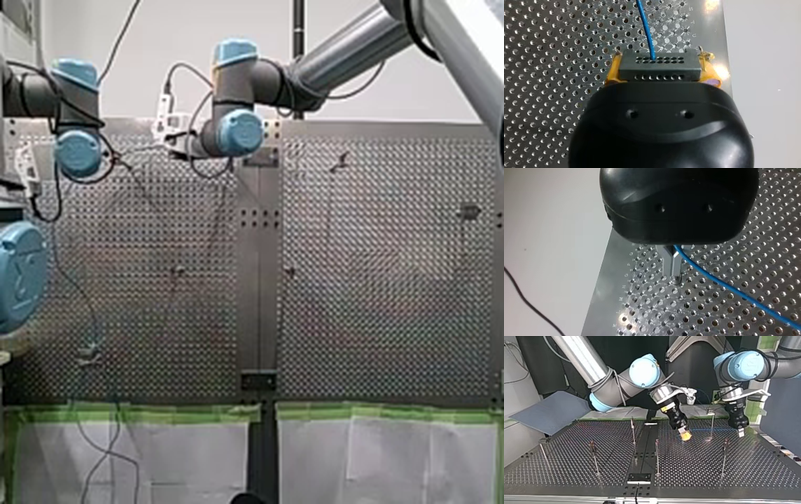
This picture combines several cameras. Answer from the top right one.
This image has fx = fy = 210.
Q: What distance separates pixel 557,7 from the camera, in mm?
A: Roughly 326 millimeters.
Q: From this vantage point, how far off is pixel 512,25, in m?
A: Roughly 0.33 meters.
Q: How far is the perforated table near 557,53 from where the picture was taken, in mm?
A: Roughly 334 millimeters.
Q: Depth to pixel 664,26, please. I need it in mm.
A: Roughly 331 millimeters.
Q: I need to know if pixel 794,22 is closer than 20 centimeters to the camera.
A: No.
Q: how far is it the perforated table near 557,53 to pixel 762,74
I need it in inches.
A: Roughly 13 inches.
